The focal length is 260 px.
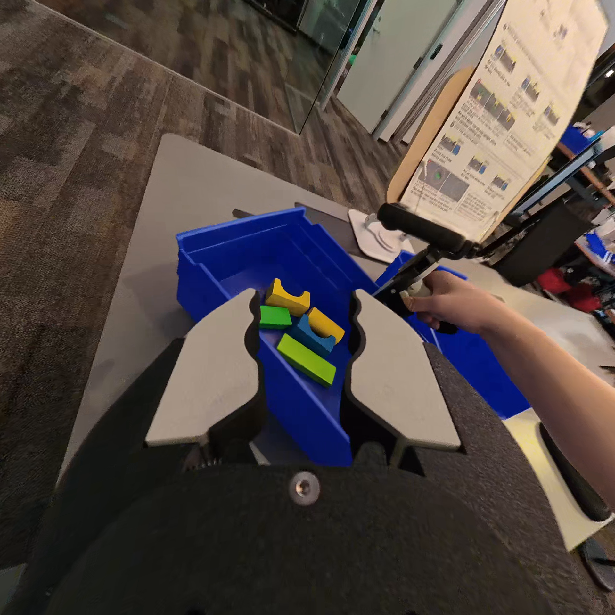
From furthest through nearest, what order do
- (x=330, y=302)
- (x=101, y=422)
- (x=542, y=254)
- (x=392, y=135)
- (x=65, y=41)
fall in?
(x=392, y=135) > (x=65, y=41) > (x=542, y=254) > (x=330, y=302) > (x=101, y=422)

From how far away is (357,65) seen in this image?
3775 millimetres

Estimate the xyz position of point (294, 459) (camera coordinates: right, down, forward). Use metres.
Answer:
(-0.015, 0.176, 0.299)

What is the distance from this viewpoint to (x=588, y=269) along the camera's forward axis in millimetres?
3674

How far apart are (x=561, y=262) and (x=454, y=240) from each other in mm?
4955

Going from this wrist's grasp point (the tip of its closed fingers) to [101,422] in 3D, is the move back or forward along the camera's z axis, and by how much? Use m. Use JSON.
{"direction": "back", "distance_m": 0.080}

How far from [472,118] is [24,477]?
1278 millimetres

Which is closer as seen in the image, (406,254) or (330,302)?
(330,302)

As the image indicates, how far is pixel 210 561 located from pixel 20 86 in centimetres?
218.7

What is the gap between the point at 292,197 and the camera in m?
0.590

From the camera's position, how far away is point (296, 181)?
211.1 cm

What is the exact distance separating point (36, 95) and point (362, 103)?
12.918ft

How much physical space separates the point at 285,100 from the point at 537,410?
12.139 ft

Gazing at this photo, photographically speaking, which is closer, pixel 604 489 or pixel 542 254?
pixel 604 489

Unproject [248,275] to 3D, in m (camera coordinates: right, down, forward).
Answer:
(-0.090, -0.049, 0.395)

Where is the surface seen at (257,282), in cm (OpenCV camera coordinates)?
(-7.6, -3.8, 39.6)

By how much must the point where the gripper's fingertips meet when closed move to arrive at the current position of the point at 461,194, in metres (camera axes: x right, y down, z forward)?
(0.319, -0.226, 0.389)

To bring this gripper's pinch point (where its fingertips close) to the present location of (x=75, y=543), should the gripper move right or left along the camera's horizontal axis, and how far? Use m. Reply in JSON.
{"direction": "left", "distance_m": 0.040}

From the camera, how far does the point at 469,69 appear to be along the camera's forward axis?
1.314 ft

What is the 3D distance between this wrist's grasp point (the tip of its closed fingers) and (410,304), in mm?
241

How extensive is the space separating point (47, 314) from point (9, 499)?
51.9cm

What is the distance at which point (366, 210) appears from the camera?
8.072 feet

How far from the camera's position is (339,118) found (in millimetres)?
3604

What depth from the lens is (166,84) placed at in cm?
192.6

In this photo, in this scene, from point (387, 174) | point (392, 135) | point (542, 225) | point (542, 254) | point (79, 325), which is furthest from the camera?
point (392, 135)

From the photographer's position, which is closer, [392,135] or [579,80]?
[579,80]

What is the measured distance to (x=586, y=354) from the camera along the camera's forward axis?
117.2 centimetres
